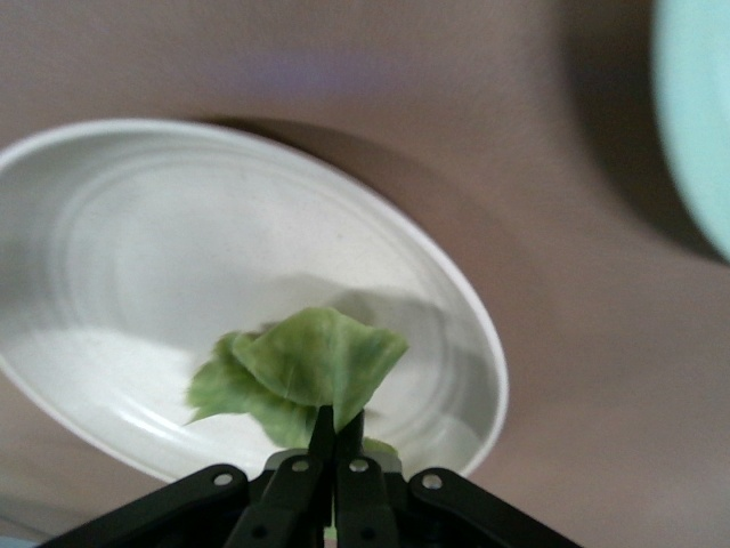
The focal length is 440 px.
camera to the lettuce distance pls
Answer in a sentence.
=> The lettuce appears at a camera distance of 15.4 cm.
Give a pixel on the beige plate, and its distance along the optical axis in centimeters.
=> column 159, row 251, 15.6 cm
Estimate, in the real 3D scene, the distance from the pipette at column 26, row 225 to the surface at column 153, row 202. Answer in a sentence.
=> I'd need a view that shows the pipette, and this one doesn't.
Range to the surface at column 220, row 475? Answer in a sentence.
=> The surface at column 220, row 475 has a depth from the camera of 11.0 cm.
